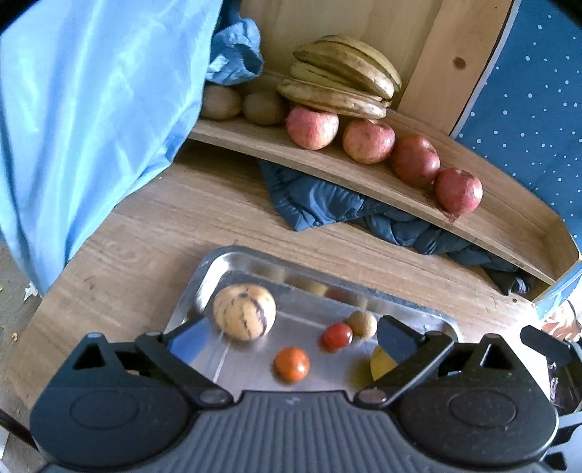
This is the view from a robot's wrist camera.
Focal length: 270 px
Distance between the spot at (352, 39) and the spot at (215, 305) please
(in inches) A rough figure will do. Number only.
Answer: 14
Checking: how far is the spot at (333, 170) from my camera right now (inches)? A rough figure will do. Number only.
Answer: 12
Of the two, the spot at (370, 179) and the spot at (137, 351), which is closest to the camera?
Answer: spot at (137, 351)
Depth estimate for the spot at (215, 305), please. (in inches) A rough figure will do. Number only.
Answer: 8
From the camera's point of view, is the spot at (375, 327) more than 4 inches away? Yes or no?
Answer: Yes
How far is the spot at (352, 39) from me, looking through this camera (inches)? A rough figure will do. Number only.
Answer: 10
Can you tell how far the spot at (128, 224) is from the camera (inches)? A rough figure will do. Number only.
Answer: 11
